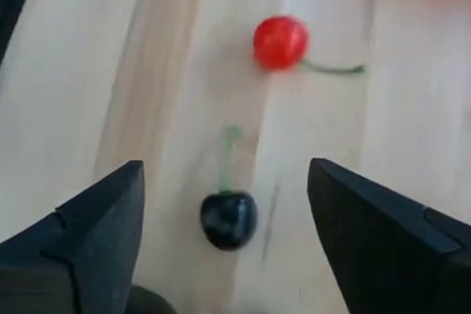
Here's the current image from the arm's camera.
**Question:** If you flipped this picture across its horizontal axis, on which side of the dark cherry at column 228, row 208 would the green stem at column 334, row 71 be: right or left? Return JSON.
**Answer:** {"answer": "right"}

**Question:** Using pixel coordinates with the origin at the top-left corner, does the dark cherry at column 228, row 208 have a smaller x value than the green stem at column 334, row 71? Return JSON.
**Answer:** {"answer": "yes"}

